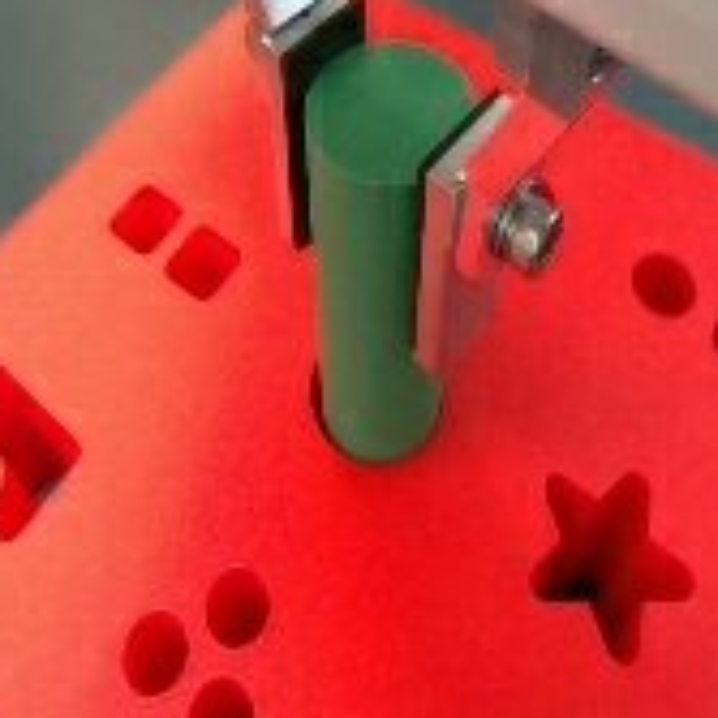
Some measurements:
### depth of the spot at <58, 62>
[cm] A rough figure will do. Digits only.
33

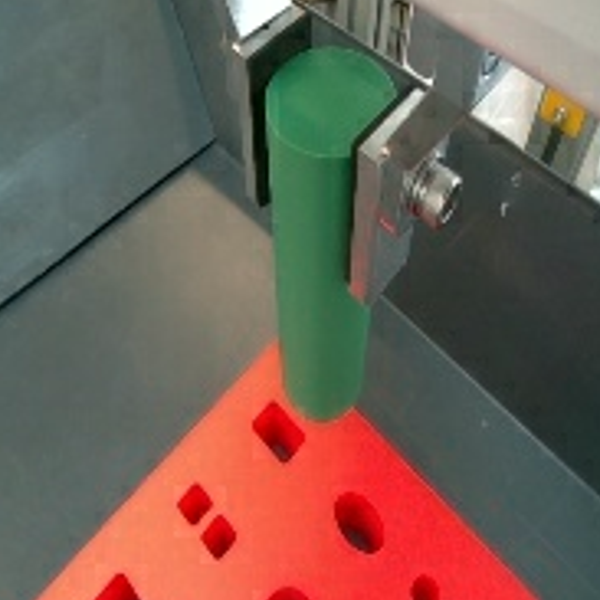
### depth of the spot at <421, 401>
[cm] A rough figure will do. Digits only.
44

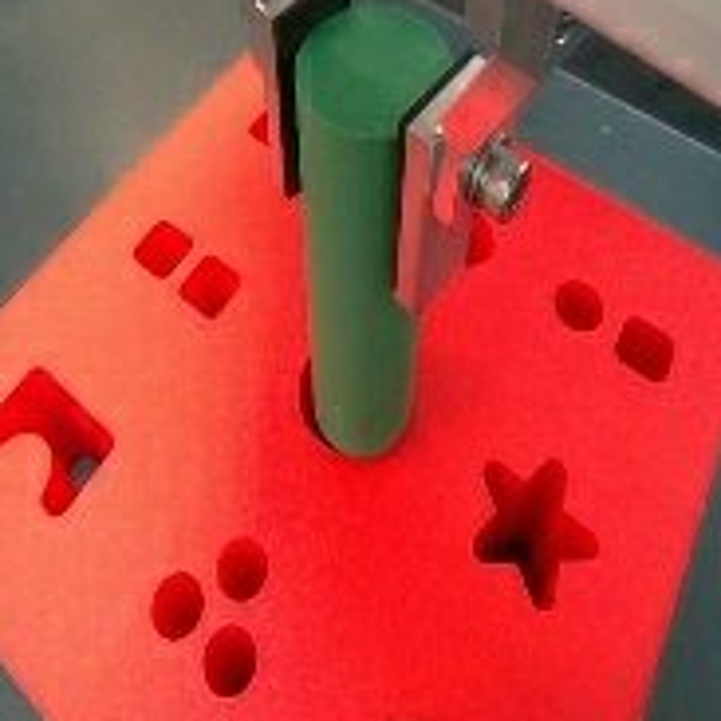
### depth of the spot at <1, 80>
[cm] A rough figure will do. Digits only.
35

